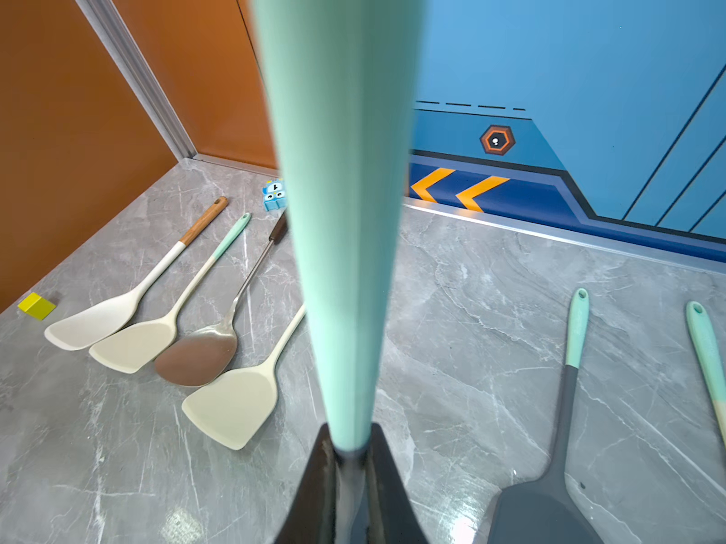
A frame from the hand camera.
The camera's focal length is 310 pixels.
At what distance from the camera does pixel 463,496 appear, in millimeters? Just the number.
304
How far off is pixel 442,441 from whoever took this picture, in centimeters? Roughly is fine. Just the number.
33
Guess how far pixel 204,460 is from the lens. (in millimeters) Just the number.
350
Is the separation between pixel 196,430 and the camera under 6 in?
no
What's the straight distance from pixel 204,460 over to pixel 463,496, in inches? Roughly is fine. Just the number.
11
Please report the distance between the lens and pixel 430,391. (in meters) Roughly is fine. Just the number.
0.36
